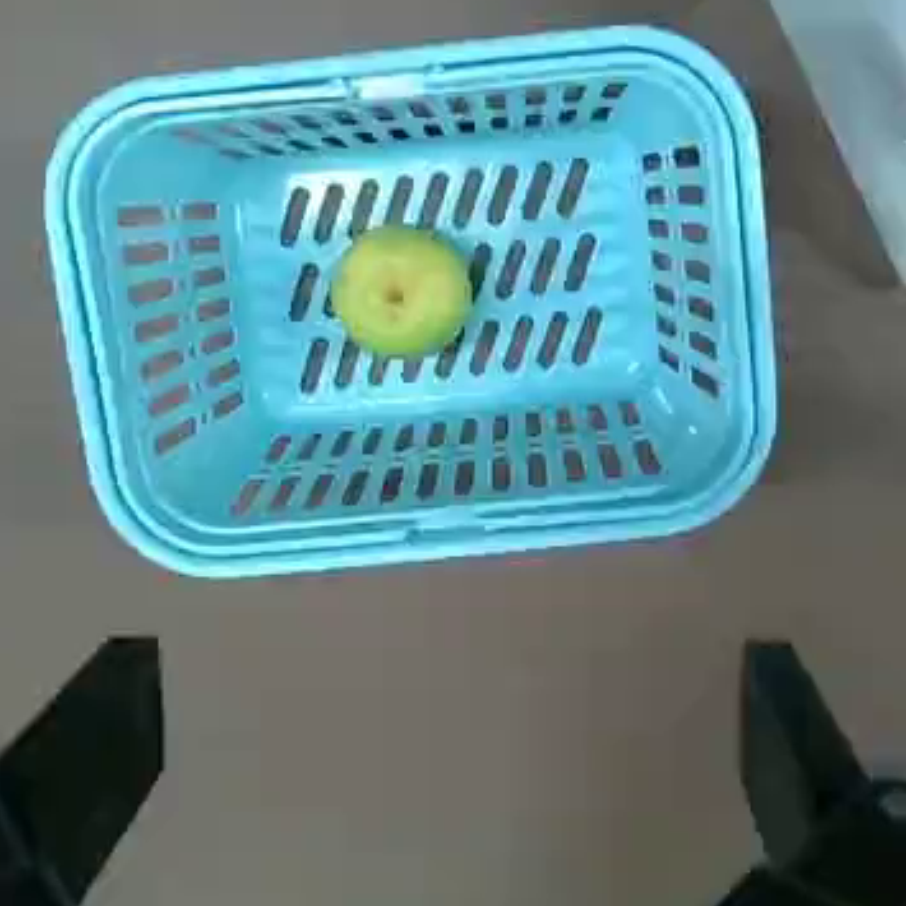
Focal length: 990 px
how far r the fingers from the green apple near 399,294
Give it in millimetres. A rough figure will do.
My estimate: 415 millimeters.
